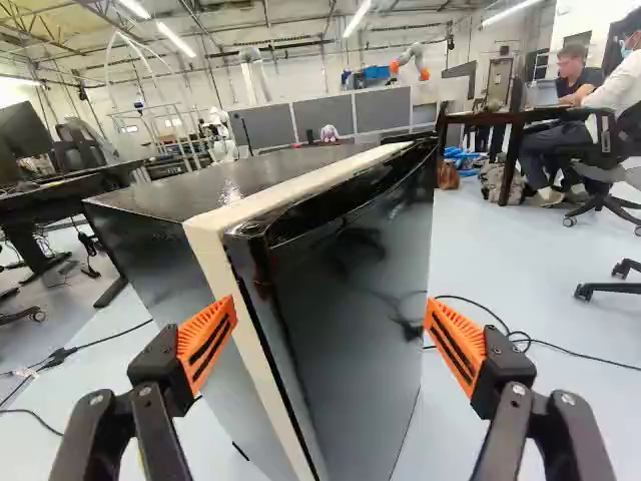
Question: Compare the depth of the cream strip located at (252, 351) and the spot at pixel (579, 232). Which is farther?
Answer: The spot at pixel (579, 232) lies farther out.

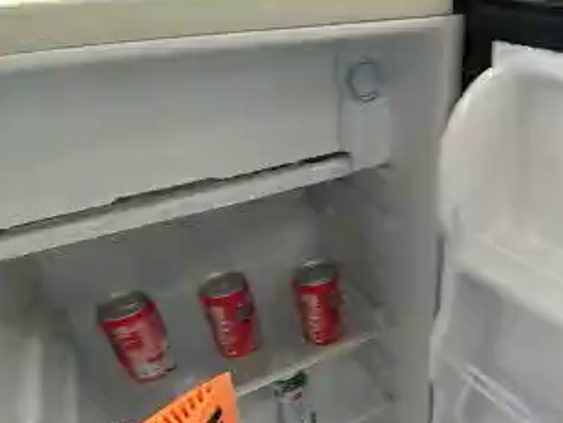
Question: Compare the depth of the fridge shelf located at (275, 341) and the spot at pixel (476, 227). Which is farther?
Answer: The fridge shelf located at (275, 341) lies farther out.

